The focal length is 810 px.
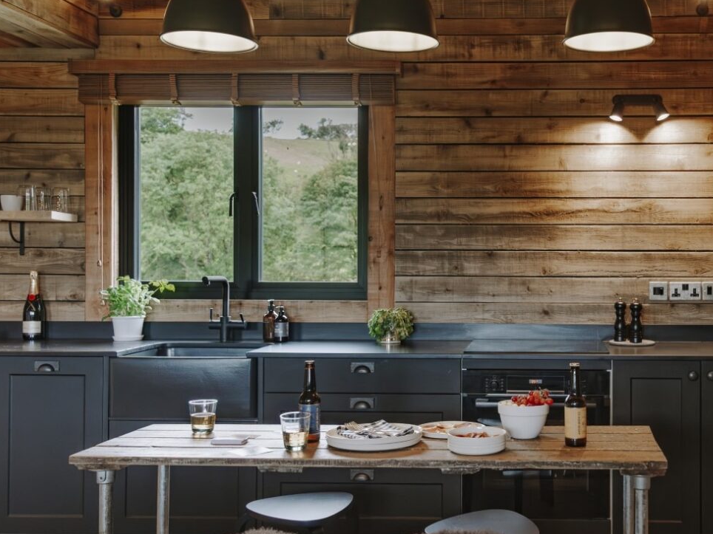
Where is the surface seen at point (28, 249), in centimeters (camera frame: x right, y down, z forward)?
(-171, -9, 434)

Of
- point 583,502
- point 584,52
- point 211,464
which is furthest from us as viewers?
point 584,52

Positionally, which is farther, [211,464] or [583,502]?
[583,502]

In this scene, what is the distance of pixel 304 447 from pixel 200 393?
1451 millimetres

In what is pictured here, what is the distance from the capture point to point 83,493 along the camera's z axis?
11.9 feet

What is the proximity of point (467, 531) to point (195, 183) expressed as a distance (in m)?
3.27

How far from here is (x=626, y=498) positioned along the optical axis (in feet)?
7.36

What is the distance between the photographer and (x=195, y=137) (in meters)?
4.45

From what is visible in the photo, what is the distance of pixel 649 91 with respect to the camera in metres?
4.04

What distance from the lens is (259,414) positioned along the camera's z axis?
367 centimetres

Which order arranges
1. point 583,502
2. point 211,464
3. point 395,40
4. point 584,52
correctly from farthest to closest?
point 584,52 → point 583,502 → point 395,40 → point 211,464

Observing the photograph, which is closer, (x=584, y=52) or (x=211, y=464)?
(x=211, y=464)

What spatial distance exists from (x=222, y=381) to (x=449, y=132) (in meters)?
1.69

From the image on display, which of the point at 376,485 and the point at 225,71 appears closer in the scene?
the point at 376,485

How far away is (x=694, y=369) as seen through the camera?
343 cm

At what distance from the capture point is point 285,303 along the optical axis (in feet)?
14.1

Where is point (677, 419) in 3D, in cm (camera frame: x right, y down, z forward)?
(139, 66, 344)

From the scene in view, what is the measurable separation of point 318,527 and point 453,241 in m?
1.90

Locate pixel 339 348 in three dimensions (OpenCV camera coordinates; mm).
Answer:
(-79, 384, 3803)

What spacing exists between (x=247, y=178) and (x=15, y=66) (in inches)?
51.9

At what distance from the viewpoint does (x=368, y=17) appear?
2.32 m

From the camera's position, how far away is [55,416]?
12.0 ft

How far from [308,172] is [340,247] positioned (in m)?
0.44
